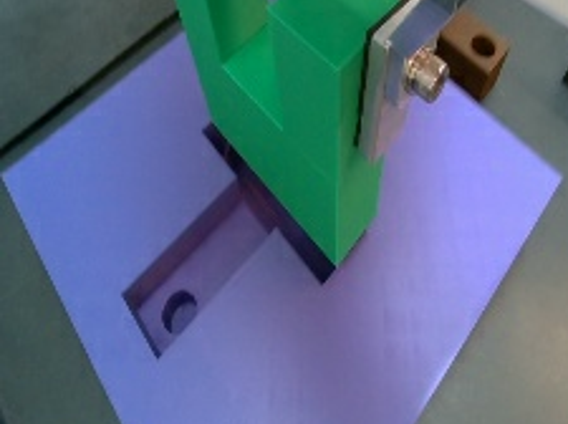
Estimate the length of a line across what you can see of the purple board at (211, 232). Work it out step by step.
Physical span ~ 24.0 cm
Edges: (54, 136), (443, 375)
Span in pixels = sqrt((443 - 54)**2 + (375 - 136)**2) = 457 px
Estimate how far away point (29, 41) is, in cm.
29.7
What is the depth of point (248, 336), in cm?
18.9
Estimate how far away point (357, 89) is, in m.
0.124
